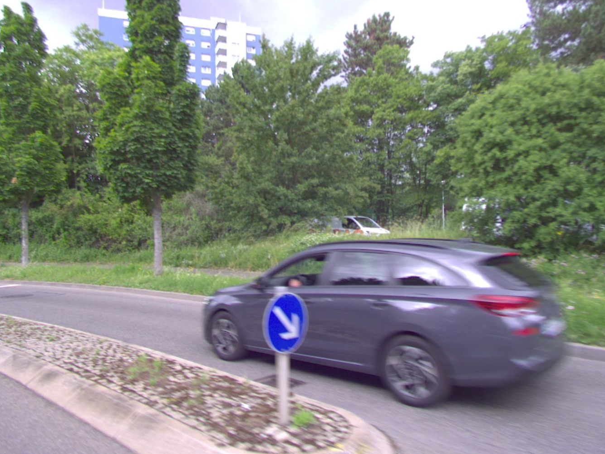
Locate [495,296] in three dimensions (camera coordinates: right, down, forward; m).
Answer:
(1.51, 0.53, 3.53)

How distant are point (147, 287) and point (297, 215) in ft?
28.4

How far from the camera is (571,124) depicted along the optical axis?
37.2ft

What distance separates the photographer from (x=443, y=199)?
30.5 meters

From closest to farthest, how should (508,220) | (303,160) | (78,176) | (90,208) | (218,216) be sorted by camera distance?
(508,220) → (303,160) → (218,216) → (90,208) → (78,176)

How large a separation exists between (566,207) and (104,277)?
13824 mm

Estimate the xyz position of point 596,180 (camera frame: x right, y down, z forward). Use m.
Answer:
(6.96, -1.06, 10.71)

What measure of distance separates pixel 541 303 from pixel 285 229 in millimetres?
19616

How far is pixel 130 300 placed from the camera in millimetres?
11807

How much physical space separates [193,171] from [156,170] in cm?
177

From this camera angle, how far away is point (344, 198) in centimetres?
2280

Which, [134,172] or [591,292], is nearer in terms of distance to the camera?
[591,292]

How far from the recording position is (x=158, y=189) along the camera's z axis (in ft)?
47.1

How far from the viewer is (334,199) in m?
23.8

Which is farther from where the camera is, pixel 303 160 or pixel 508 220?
pixel 303 160

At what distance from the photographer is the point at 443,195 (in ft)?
99.9

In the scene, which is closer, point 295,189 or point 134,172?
point 134,172

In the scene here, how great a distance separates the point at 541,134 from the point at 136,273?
13649 millimetres

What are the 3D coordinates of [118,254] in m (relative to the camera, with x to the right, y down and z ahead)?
(-10.16, 1.44, 25.00)

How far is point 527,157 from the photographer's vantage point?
11.3m

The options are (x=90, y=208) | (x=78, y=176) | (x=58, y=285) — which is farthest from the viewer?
(x=78, y=176)

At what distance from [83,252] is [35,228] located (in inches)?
254

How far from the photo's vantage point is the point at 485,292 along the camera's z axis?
3.59 meters
